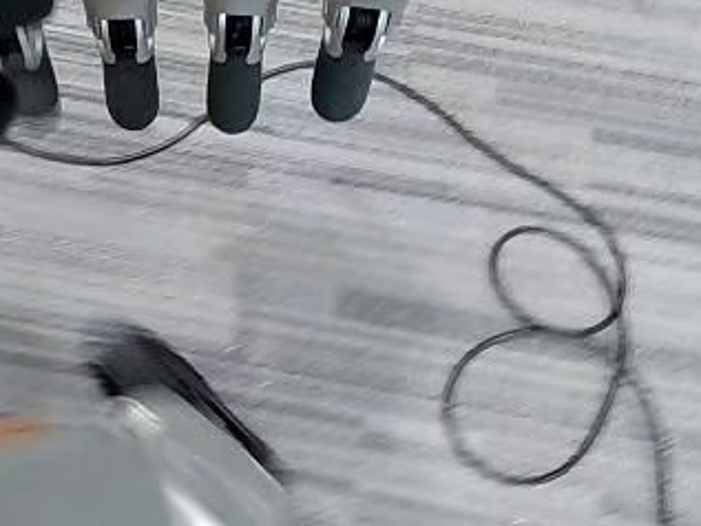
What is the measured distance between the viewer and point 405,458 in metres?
0.619

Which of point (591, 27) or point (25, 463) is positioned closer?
point (25, 463)

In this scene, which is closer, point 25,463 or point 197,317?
point 25,463

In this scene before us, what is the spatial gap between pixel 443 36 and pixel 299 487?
1.468 ft

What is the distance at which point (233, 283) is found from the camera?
24.51 inches

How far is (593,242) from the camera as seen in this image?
2.297 ft

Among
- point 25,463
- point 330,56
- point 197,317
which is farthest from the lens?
point 197,317

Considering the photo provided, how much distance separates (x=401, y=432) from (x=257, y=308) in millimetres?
161

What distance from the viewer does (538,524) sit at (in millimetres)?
630

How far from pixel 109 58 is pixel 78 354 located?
0.475 m

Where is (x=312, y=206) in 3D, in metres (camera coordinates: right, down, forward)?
(-0.036, -0.052, 0.653)

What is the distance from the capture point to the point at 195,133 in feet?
2.122

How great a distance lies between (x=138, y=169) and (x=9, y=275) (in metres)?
0.153

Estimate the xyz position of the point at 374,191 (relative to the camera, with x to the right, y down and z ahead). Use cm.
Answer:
(2.0, -6.7, 66.9)

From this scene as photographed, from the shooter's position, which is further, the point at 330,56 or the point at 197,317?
the point at 197,317

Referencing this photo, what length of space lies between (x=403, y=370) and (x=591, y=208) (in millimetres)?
233

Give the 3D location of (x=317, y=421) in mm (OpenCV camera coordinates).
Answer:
(-30, 136, 611)

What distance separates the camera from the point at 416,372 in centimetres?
63.9

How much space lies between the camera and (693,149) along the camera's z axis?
74.1 centimetres

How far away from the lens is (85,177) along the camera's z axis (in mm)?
616

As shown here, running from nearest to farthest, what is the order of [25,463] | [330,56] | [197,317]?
[330,56] → [25,463] → [197,317]

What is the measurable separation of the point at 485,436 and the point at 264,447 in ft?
0.619

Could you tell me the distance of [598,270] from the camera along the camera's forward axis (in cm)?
69.4
